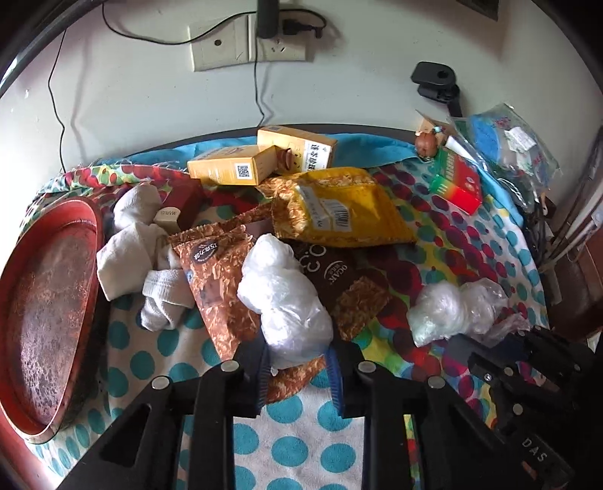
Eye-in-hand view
### Can you see whether the crumpled white plastic bag at (283, 298) or the yellow packet at (347, 210) is farther from the camera?
[A] the yellow packet
[B] the crumpled white plastic bag
[A] the yellow packet

### the depth at the surface at (368, 219)?
[A] 4.6 centimeters
[B] 17.6 centimeters
[C] 34.4 centimeters
[D] 9.0 centimeters
[B] 17.6 centimeters

### Work out how far the crumpled white plastic bag at (283, 298) is from the yellow packet at (347, 210).
[A] 16.4 centimeters
[B] 9.9 centimeters
[C] 5.9 centimeters
[D] 3.6 centimeters
[B] 9.9 centimeters

